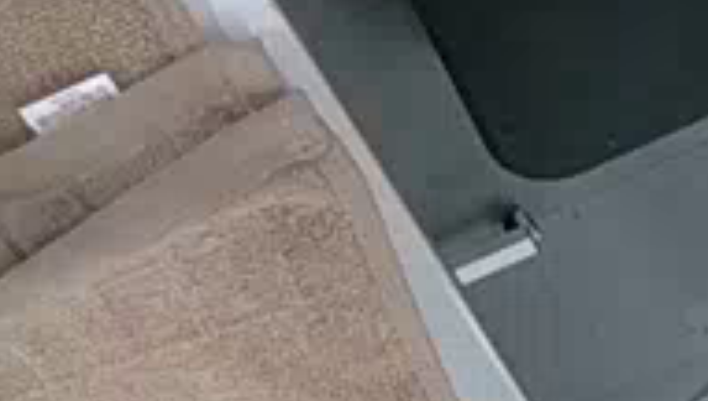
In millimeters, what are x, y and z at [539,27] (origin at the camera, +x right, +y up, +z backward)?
(153, 146, -714)

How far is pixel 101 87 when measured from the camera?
0.210m

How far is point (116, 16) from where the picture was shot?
7.91 inches

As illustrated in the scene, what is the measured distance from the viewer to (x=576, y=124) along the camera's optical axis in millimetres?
767

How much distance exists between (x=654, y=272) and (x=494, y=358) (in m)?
1.089

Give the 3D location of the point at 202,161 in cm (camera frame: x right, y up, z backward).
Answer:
(-4.0, 1.0, -20.8)

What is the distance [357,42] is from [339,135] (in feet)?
2.766

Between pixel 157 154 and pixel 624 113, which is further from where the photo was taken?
pixel 624 113

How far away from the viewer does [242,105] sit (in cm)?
21.7

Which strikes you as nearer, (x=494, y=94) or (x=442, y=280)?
(x=442, y=280)

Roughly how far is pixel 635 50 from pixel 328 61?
17.05 inches

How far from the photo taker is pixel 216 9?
0.213m

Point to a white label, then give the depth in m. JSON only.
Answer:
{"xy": [72, 105], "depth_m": 0.211}

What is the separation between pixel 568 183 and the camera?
1205 millimetres

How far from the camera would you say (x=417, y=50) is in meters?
1.079

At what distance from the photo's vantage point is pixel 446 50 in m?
0.718

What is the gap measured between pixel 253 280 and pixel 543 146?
572 millimetres

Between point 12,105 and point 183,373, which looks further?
point 183,373
